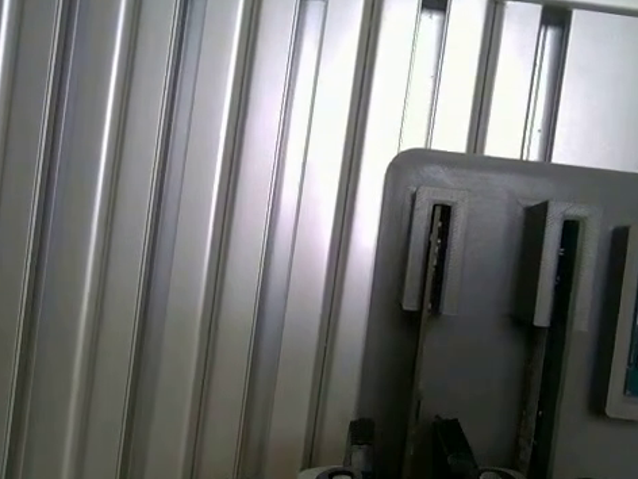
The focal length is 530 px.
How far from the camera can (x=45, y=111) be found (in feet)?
0.625

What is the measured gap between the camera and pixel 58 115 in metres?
0.191

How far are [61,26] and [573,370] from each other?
20.5 cm

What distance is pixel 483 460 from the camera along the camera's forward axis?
6.34 inches

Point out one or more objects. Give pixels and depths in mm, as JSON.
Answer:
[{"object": "ribbed metal table", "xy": [133, 283], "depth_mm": 184}, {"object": "ram", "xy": [437, 259], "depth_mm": 147}, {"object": "grey holder", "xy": [481, 366], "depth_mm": 163}]

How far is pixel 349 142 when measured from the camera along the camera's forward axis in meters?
0.179

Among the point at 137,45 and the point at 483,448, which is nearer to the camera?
the point at 483,448

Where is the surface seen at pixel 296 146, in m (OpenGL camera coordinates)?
(-0.007, 0.031, -0.182)

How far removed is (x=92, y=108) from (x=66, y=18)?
33 millimetres

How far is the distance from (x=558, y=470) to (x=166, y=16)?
19.7cm

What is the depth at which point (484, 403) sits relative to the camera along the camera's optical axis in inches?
6.40

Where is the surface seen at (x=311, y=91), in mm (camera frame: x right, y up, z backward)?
(-2, 49, -182)

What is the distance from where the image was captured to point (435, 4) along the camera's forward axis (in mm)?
180

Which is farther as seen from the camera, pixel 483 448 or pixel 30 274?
pixel 30 274

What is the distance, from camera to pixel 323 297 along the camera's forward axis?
177 millimetres

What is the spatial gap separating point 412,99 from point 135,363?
0.422 feet

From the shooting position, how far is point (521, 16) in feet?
0.573
